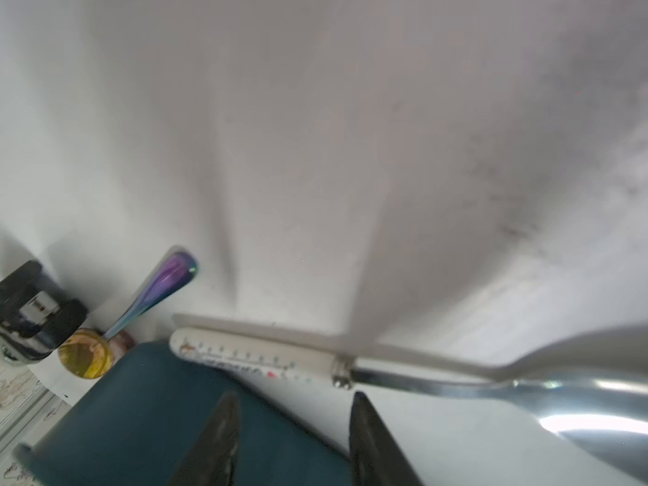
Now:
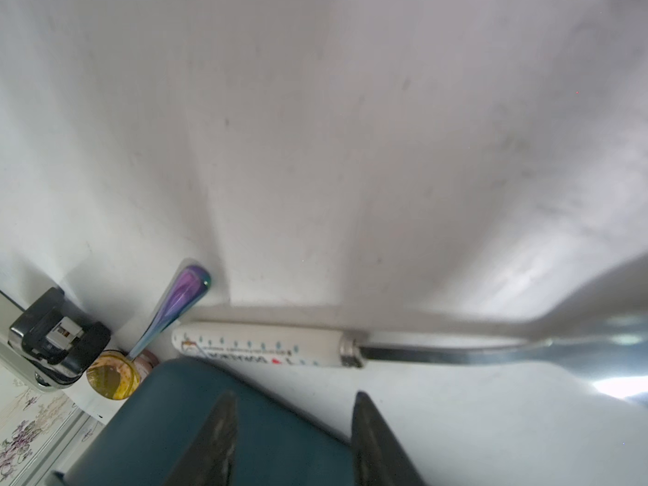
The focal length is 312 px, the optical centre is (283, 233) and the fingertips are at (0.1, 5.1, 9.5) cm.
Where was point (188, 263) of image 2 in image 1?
[176, 249]
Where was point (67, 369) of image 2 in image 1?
[40, 344]
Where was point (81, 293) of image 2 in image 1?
[60, 268]
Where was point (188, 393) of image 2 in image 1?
[170, 379]
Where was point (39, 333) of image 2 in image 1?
[12, 306]
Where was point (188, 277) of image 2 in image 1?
[174, 262]
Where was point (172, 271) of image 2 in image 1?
[159, 256]
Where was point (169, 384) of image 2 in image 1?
[148, 368]
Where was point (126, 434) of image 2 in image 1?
[97, 415]
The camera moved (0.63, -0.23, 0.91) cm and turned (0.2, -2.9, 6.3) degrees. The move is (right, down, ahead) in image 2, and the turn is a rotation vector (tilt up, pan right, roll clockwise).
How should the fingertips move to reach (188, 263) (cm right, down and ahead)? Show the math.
Same point in image 1: (176, 249)
Lens distortion: small
With the camera's turn undone = (176, 249) rotated by (-0.2, 2.9, -6.3) degrees = (196, 260)
Disparity in x = 196 − 188 = 8 px, too small to triangulate
Estimated depth ≈ 10.5 cm
Right of the camera = (x − centre x) × depth / focal length = (188 − 283) × 10.5 / 312 = -3.2 cm
Down from the camera = (y − centre y) × depth / focal length = (263 − 233) × 10.5 / 312 = 1.0 cm
Offset = (right, down, depth) − fingertips = (-3.2, 1.0, 10.5) − (0.1, 5.1, 9.5) = (-3.3, -4.1, 1.0) cm
Would closing now pinch that exact spot? no
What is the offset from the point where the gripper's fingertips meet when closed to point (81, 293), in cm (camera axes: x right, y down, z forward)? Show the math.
Same point in image 1: (60, 268)
Lens distortion: small
With the camera's turn undone = (60, 268) rotated by (-0.2, 2.9, -6.3) degrees = (88, 291)
Disparity in x = 88 − 81 = 7 px, too small to triangulate
Estimated depth ≈ 16.9 cm
Right of the camera ≈ -11.0 cm
Down from the camera ≈ 3.0 cm
Offset = (right, down, depth) − fingertips = (-11.0, 3.0, 16.9) − (0.1, 5.1, 9.5) = (-11.1, -2.1, 7.4) cm
Would closing now pinch that exact spot? no
